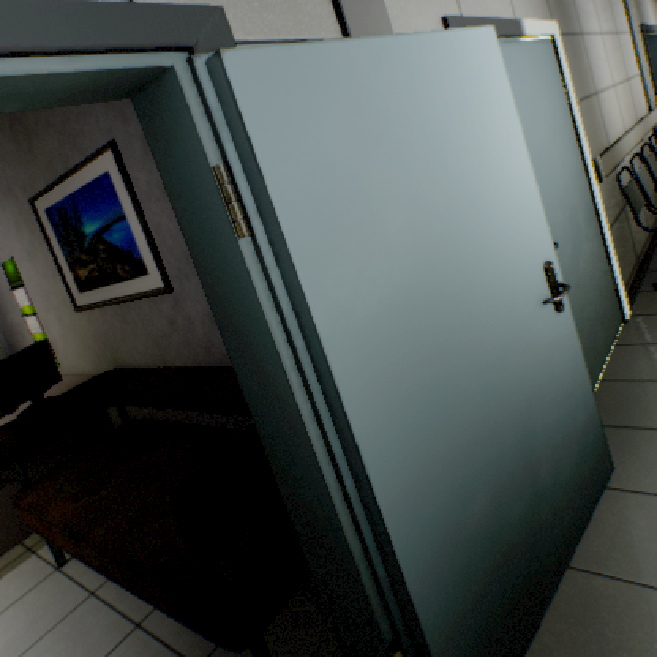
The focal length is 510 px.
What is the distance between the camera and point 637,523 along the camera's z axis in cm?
228

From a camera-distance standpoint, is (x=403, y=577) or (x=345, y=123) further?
(x=403, y=577)

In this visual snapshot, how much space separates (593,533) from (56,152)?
11.3ft

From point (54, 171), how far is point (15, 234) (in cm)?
108

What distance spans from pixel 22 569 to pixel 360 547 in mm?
2913

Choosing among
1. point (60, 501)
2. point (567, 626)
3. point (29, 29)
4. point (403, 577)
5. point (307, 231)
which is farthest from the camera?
point (60, 501)

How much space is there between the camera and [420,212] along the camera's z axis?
157 centimetres

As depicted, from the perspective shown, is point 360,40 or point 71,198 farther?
point 71,198

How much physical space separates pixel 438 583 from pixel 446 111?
1.46m

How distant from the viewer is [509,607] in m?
1.81

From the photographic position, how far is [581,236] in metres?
3.40

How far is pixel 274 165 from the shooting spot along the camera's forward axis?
1.15 meters

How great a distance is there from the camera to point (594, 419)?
244 centimetres

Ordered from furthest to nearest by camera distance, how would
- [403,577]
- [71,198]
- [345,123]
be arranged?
[71,198] → [403,577] → [345,123]

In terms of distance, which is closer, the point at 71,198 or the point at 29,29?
the point at 29,29

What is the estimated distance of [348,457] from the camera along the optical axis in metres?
1.37

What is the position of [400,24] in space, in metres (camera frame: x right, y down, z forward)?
(0.27, -1.18, 1.89)

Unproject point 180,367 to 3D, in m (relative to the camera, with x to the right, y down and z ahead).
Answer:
(-0.88, 0.22, 2.93)

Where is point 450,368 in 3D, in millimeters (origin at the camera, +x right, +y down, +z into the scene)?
(368, 114, 1643)

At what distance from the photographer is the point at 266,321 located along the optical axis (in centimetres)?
125

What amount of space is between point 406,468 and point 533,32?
9.49ft

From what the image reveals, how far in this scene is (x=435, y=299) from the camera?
160 centimetres

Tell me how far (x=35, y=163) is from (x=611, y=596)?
12.4 ft
